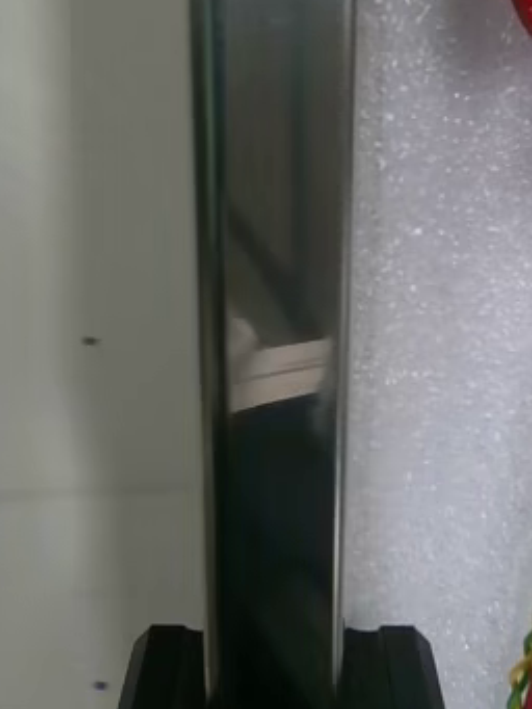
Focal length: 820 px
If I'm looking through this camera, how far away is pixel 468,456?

0.153 m

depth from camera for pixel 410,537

0.157 m

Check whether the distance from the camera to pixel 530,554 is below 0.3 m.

yes

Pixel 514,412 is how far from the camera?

0.152 m

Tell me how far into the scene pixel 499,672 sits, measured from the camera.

0.171 m

